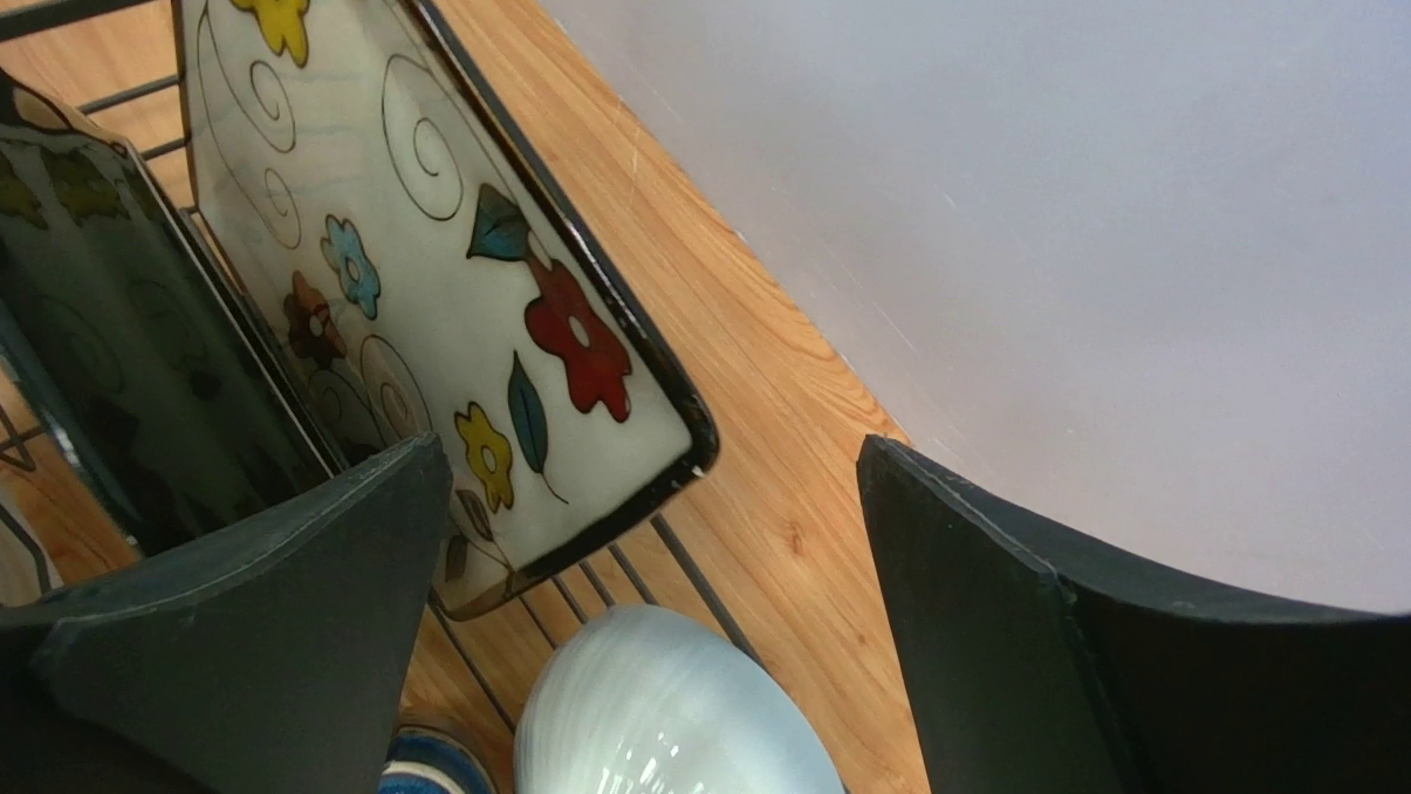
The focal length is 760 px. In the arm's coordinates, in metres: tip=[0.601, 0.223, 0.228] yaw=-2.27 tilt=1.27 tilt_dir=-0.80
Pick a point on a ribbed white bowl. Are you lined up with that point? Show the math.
Ribbed white bowl: at (659, 716)
Going straight down, the gripper lands at: (654, 456)
Gap right in the picture ≈ 0.030 m
Gap up in the picture ≈ -0.052 m
Picture right, in the arm's axes = (cos(yaw), sin(yaw)) = (cos(-2.27), sin(-2.27)) = (-0.644, -0.765)
Picture up, in the arm's axes = (-sin(yaw), cos(yaw)) = (0.765, -0.644)
Move = gap right · picture right + gap up · picture up = 0.030 · (-0.644, -0.765) + (-0.052) · (0.765, -0.644) = (-0.059, 0.011) m
Goal = tip + move = (0.601, 0.223) + (-0.059, 0.011) = (0.542, 0.234) m
Distance to move = √((-0.059)² + 0.011²) = 0.060 m
Lined up (within 0.02 m)? 0.060 ≥ 0.02, so no
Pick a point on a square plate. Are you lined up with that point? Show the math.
Square plate: at (425, 274)
Going straight down, the gripper lands at: (654, 456)
Gap right in the picture ≈ -0.049 m
Gap up in the picture ≈ 0.061 m
Picture right, in the arm's axes = (cos(yaw), sin(yaw)) = (cos(-2.27), sin(-2.27)) = (-0.644, -0.765)
Picture up, in the arm's axes = (-sin(yaw), cos(yaw)) = (0.765, -0.644)
Move = gap right · picture right + gap up · picture up = -0.049 · (-0.644, -0.765) + 0.061 · (0.765, -0.644) = (0.078, -0.002) m
Goal = tip + move = (0.601, 0.223) + (0.078, -0.002) = (0.679, 0.221) m
Distance to move = √(0.078² + (-0.002)²) = 0.078 m
Lined up (within 0.02 m)? 0.078 ≥ 0.02, so no
